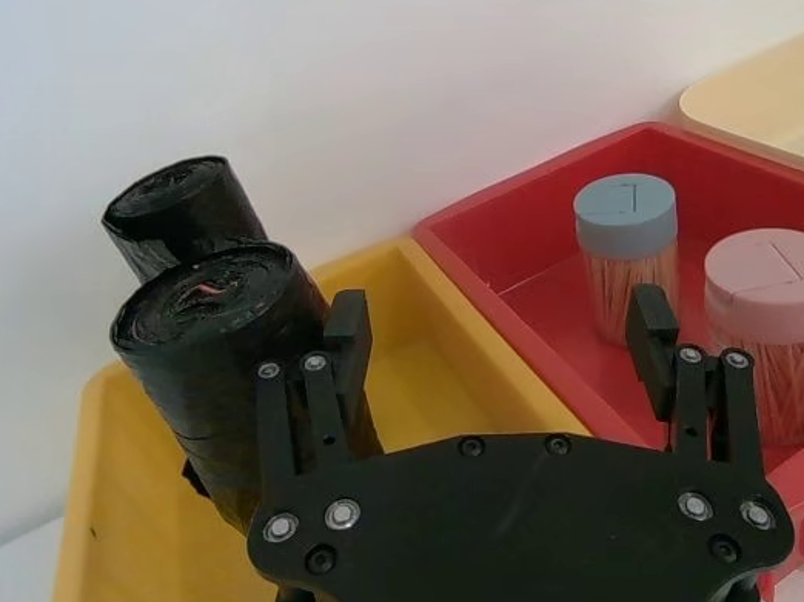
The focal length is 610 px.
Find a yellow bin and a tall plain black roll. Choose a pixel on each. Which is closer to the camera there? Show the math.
Yellow bin: at (150, 550), depth ≈ 26.4 cm
Tall plain black roll: at (187, 211), depth ≈ 22.1 cm
Comparison: 22.1 < 26.4
Closer to the camera: tall plain black roll
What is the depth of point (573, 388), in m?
0.236
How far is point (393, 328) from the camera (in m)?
0.368
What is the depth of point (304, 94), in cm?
30.8
